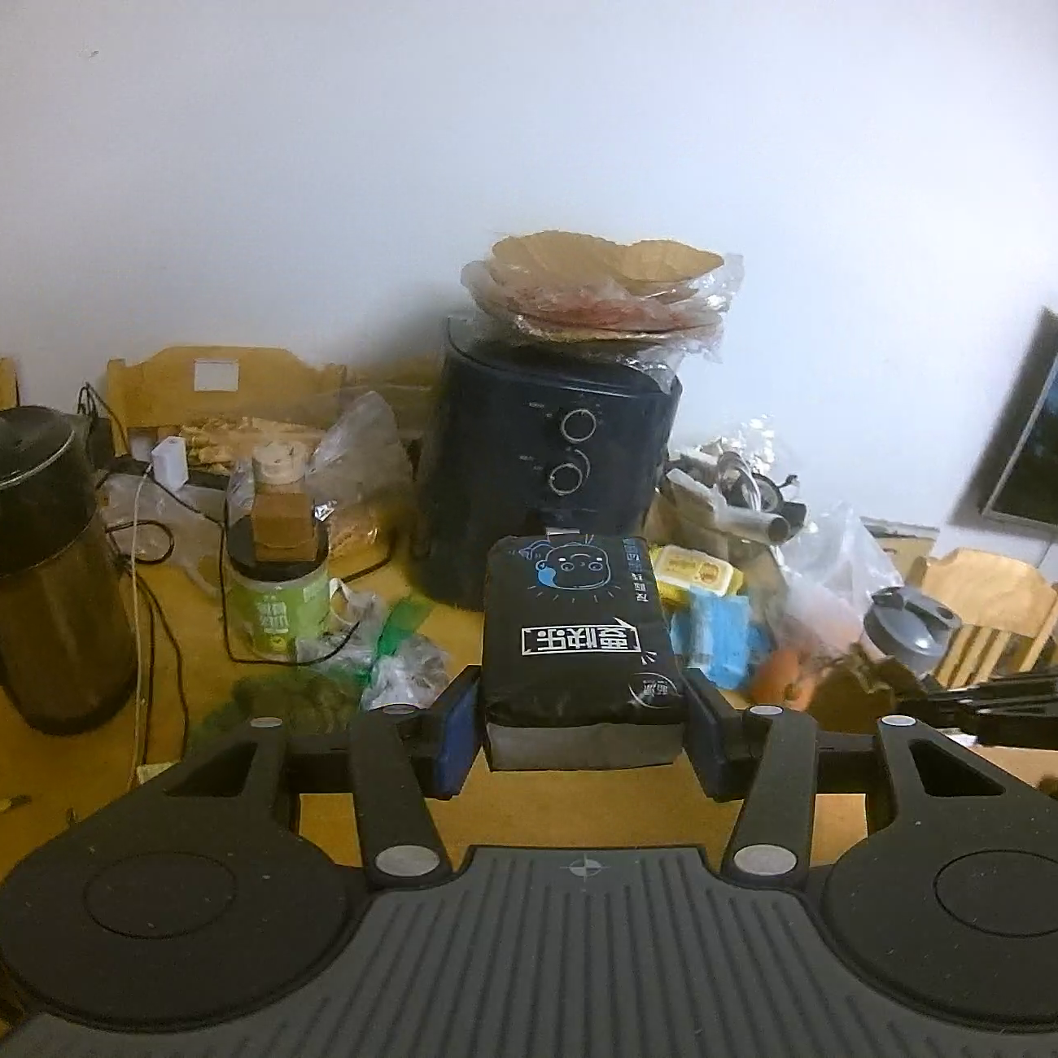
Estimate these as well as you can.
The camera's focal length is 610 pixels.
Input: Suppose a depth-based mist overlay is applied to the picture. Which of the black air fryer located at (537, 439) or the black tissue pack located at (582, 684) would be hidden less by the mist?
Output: the black tissue pack
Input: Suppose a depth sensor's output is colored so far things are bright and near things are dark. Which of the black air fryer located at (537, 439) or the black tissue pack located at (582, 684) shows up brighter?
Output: the black air fryer
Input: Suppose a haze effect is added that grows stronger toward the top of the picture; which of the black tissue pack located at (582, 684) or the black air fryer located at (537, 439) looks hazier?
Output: the black air fryer
